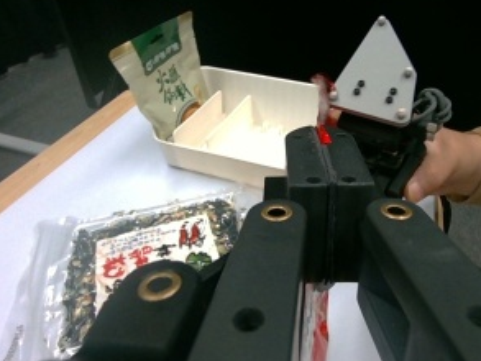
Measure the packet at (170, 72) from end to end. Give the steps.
Physical span ≈ 12.4 cm
Endpoints: (148, 30), (191, 113)
Apparent span = √((191 - 148)² + (113 - 30)²) = 93 px
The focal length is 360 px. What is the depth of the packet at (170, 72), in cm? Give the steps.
Distance = focal length × physical span / apparent span = 360 × 12.4 / 93 = 48.0 cm
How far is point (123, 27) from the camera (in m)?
1.323
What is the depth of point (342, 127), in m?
0.259
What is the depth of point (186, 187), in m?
0.468
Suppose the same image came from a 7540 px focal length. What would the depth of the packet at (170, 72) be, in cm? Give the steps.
Distance = focal length × physical span / apparent span = 7540 × 12.4 / 93 = 1005.3 cm
